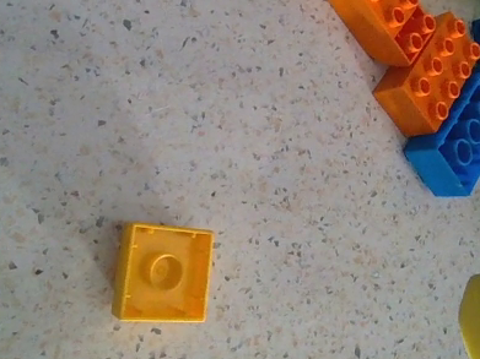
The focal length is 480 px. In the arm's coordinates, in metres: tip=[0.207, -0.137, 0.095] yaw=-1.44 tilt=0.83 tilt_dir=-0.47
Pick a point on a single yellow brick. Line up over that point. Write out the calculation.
Single yellow brick: pixel (162, 273)
Going straight down, the gripper lands at: (96, 258)
Gap right in the image ≈ 0.020 m
Gap up in the image ≈ -0.005 m
Image right, in the arm's axes = (cos(yaw), sin(yaw)) = (cos(-1.44), sin(-1.44)) = (0.130, -0.991)
Image up, in the arm's axes = (-sin(yaw), cos(yaw)) = (0.991, 0.130)
Move = gap right × image right + gap up × image up = 0.020 × (0.130, -0.991) + (-0.005) × (0.991, 0.130) = (-0.002, -0.020) m
Target = tip + move = (0.207, -0.137) + (-0.002, -0.020) = (0.205, -0.157) m
Length of the move = √((-0.002)² + (-0.020)²) = 0.02010 m
Lined up already (within 0.02 m)? 0.02010 ≥ 0.02, so no
